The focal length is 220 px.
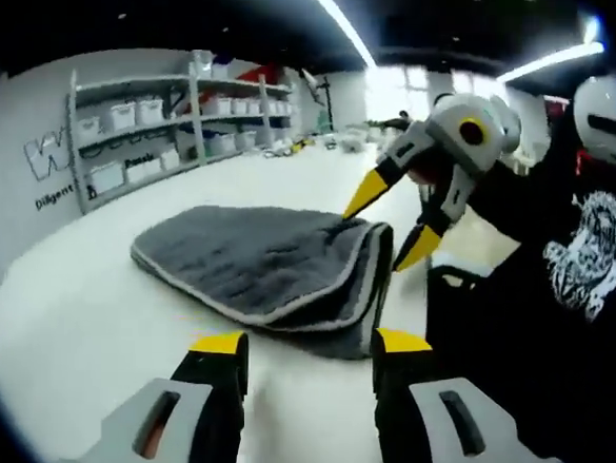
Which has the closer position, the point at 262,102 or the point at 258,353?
the point at 258,353

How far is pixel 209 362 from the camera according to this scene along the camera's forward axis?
7.4 centimetres

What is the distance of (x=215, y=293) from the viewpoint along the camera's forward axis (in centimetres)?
16.2

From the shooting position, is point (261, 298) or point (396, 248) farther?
point (396, 248)

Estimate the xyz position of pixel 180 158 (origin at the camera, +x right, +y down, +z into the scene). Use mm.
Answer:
(-1786, -1027, 2670)

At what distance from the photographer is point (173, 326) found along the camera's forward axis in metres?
0.159

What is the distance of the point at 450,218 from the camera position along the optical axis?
175 millimetres

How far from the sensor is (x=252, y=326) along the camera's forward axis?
16.5 centimetres

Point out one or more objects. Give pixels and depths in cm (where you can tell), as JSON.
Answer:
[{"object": "dark chair", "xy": [461, 283]}, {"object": "grey folded towel", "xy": [256, 258], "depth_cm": 18.6}, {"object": "white table", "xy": [82, 330]}]

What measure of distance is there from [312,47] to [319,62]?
1.074 m

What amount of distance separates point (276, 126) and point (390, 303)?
16.143ft

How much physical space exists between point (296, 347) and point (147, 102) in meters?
2.482

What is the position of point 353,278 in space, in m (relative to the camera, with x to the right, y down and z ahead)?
(0.037, 0.039, 0.179)

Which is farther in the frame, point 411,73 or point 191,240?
point 411,73

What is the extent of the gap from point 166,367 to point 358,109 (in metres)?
5.998

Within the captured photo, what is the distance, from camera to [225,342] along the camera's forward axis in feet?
0.296

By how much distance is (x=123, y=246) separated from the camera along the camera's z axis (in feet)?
1.017

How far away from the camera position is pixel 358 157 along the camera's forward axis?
0.966m
